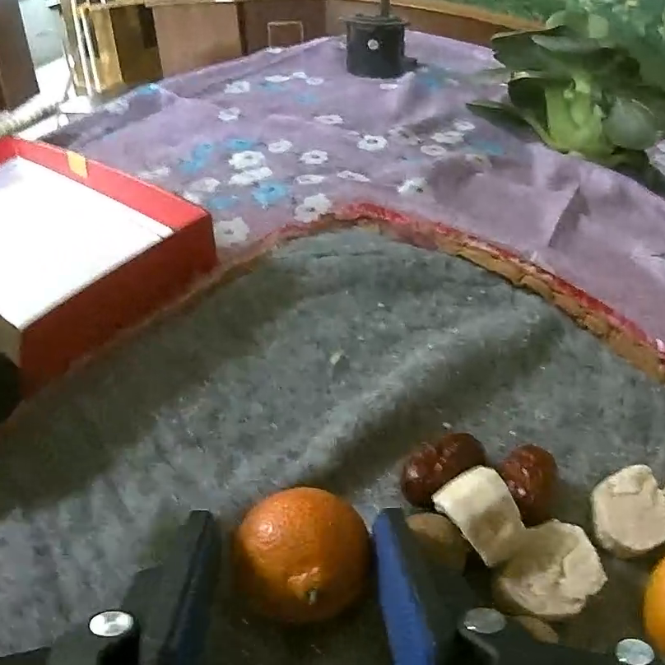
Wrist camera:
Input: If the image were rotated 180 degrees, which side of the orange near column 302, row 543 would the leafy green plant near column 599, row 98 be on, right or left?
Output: Left
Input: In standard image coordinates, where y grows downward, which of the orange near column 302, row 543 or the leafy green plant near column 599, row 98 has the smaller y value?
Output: The leafy green plant
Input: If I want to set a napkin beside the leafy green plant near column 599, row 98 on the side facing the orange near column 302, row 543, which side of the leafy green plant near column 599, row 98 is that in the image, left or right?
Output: Left
